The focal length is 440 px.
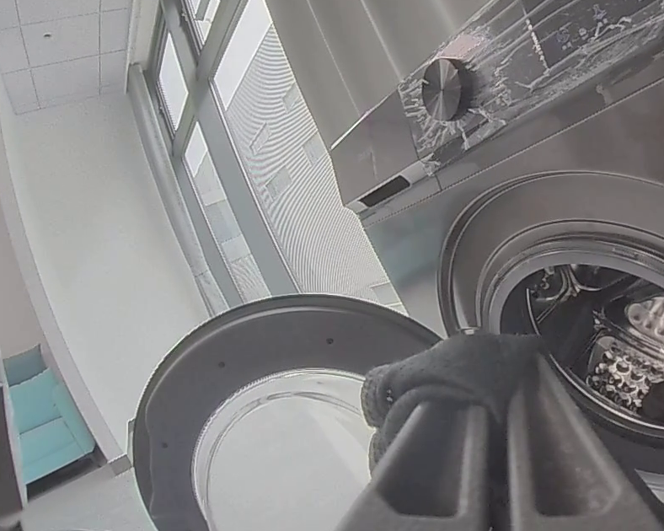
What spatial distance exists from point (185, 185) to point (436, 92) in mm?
3899

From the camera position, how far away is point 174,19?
2749 mm

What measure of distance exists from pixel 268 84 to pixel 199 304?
2343 millimetres

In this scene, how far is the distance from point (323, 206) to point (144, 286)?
227.3 centimetres

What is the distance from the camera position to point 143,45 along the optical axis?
354.4 cm

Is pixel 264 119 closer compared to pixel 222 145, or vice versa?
pixel 264 119

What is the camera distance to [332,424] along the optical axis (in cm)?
53.1

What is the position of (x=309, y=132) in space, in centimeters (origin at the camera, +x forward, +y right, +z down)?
(205.2, -12.2, -60.6)

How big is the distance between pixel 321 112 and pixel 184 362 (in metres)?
0.937

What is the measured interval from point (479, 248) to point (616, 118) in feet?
0.738

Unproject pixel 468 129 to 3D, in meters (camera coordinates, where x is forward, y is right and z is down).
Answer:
(0.362, 0.117, -0.117)

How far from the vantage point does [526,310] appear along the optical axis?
502 millimetres

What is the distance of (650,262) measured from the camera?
285 mm

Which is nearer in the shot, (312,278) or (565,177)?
(565,177)

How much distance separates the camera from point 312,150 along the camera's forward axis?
2.115 meters

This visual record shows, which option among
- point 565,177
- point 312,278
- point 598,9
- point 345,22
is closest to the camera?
point 598,9

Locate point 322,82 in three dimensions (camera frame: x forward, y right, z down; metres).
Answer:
(1.229, -0.048, -0.520)

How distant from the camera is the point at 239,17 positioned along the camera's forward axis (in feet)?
7.096

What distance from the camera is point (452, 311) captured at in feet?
1.828

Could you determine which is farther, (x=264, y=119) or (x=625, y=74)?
(x=264, y=119)

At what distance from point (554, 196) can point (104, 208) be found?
162.11 inches

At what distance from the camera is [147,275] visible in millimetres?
3891

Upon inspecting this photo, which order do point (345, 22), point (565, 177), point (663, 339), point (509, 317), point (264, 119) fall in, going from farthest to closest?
point (264, 119) > point (345, 22) > point (663, 339) > point (509, 317) > point (565, 177)
